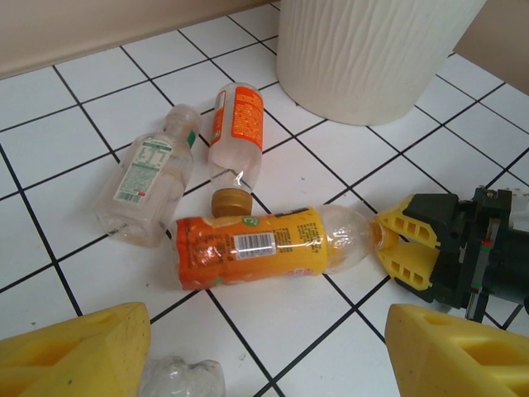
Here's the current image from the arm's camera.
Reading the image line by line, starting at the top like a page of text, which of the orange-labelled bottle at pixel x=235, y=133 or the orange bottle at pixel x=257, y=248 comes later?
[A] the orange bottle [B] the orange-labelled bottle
[A] the orange bottle
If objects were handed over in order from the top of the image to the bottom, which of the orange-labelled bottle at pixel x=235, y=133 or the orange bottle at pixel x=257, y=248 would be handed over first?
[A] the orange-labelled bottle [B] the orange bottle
[A] the orange-labelled bottle
